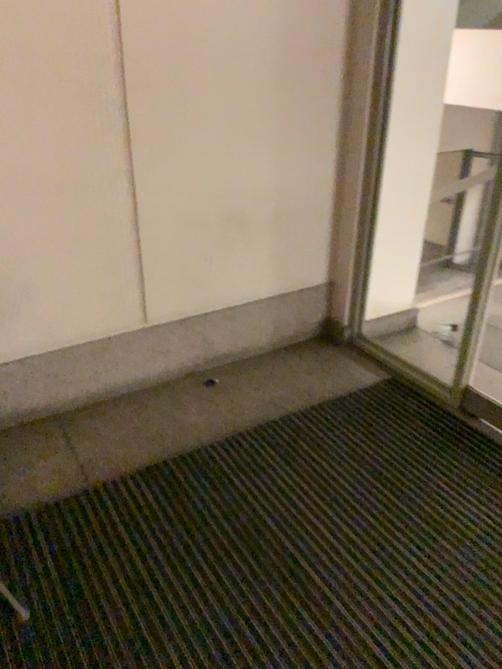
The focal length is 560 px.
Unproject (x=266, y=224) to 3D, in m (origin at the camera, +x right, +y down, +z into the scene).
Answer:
(0.07, -0.45, 2.45)

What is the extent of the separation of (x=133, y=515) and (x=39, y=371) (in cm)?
72

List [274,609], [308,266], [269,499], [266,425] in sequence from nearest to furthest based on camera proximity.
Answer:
[274,609], [269,499], [266,425], [308,266]

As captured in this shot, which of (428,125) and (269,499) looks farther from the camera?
(428,125)

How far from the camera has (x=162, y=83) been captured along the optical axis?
1.96m

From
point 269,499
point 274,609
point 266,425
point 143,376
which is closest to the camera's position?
point 274,609

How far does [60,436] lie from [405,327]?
183 centimetres

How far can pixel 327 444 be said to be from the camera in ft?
6.97

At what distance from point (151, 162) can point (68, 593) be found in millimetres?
1442

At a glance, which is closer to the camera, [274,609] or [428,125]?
[274,609]

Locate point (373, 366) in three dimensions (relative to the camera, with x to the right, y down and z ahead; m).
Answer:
(0.58, 0.18, 2.62)

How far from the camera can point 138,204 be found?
82.6 inches

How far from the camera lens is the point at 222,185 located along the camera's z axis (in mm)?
2258

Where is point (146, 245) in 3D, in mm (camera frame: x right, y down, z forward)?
(-404, -318, 2186)

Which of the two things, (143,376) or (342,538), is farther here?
(143,376)

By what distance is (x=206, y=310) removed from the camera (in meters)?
2.48

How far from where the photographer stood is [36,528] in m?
1.74

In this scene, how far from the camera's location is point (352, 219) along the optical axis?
8.54 ft

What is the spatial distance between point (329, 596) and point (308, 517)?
0.28m

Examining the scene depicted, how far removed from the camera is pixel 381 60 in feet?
7.39

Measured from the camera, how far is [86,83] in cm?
184

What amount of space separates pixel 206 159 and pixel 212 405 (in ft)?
3.25

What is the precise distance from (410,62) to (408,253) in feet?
2.94
